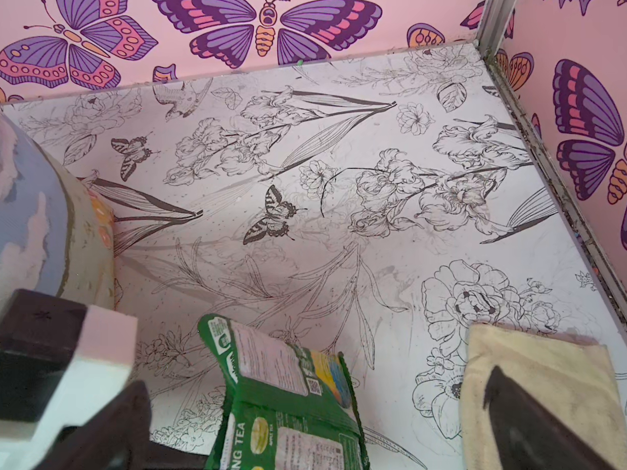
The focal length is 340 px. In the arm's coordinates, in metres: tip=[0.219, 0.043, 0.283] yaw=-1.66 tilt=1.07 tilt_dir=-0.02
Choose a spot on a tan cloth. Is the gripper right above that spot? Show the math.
Tan cloth: pixel (564, 373)
Going straight down, the gripper lands at: (349, 437)
Offset right in the image ≈ 0.200 m
Offset up in the image ≈ 0.053 m
Image right, in the arm's axes = (cos(yaw), sin(yaw)) = (cos(-1.66), sin(-1.66)) = (-0.089, -0.996)
Image up, in the arm's axes = (-sin(yaw), cos(yaw)) = (0.996, -0.089)
Move = offset right × image right + offset up × image up = 0.200 × (-0.089, -0.996) + 0.053 × (0.996, -0.089) = (0.035, -0.204) m
Target = tip + move = (0.219, 0.043) + (0.035, -0.204) = (0.254, -0.161) m
Distance to move = √(0.035² + (-0.204)²) = 0.207 m
Lined up (within 0.02 m)? 0.207 ≥ 0.02, so no
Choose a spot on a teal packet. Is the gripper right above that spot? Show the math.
Teal packet: pixel (291, 432)
Going straight down, the gripper lands at: (349, 437)
Offset right in the image ≈ -0.034 m
Offset up in the image ≈ 0.001 m
Image right, in the arm's axes = (cos(yaw), sin(yaw)) = (cos(-1.66), sin(-1.66)) = (-0.089, -0.996)
Image up, in the arm's axes = (-sin(yaw), cos(yaw)) = (0.996, -0.089)
Move = offset right × image right + offset up × image up = -0.034 × (-0.089, -0.996) + 0.001 × (0.996, -0.089) = (0.004, 0.034) m
Target = tip + move = (0.219, 0.043) + (0.004, 0.034) = (0.223, 0.077) m
Distance to move = √(0.004² + 0.034²) = 0.034 m
Lined up (within 0.02 m)? 0.034 ≥ 0.02, so no
